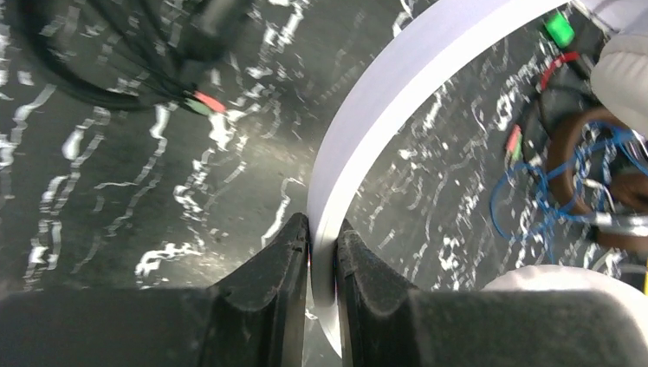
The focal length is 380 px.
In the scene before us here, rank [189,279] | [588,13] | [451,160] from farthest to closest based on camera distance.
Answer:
[588,13], [451,160], [189,279]

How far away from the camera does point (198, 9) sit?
29.0 cm

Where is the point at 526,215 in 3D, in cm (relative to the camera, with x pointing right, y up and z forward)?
(27.5, -4.3, 50.5)

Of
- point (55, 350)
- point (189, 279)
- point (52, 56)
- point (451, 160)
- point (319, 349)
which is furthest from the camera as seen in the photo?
point (451, 160)

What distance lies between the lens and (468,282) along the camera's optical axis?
0.486 m

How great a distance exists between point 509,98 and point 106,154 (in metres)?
0.464

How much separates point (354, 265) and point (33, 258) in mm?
358

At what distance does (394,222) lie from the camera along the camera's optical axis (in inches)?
17.36

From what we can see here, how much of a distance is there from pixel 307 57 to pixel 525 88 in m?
0.294

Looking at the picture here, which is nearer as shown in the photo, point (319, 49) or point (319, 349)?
point (319, 49)

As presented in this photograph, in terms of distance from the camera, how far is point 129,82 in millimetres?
337

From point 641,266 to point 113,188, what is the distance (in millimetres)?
736

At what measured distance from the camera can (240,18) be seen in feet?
1.016

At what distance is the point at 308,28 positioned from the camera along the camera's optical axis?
0.383 metres

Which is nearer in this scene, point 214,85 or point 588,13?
point 214,85

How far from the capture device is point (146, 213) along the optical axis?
355mm

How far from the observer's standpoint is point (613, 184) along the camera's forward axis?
21.06 inches

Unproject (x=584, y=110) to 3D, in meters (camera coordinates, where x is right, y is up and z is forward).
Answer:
(0.364, 0.102, 0.515)

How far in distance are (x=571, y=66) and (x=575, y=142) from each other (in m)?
0.112

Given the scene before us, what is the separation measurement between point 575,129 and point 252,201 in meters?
0.415

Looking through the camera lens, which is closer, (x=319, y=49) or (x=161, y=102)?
(x=161, y=102)

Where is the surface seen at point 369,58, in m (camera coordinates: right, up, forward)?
(0.050, 0.137, 0.408)

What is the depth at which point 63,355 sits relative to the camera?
0.031m
